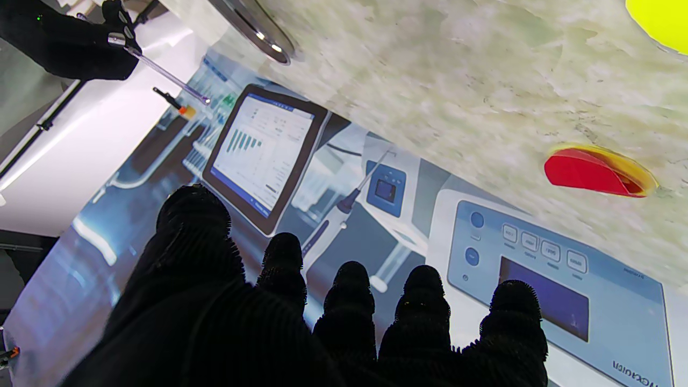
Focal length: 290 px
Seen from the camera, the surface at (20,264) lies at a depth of 261.5 cm.
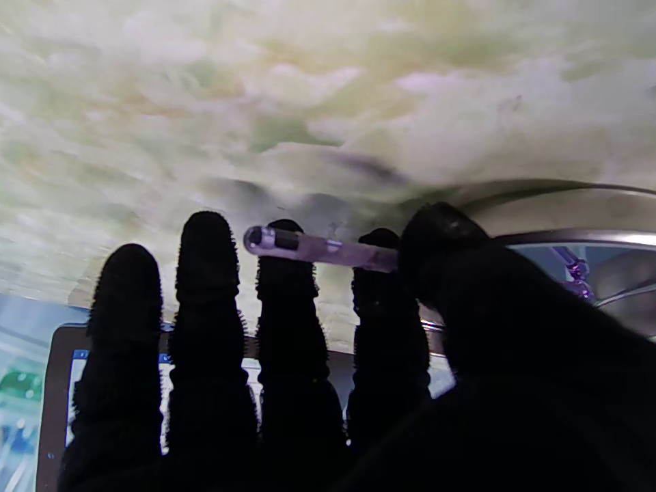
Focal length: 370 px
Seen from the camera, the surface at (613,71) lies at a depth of 8.2 cm.
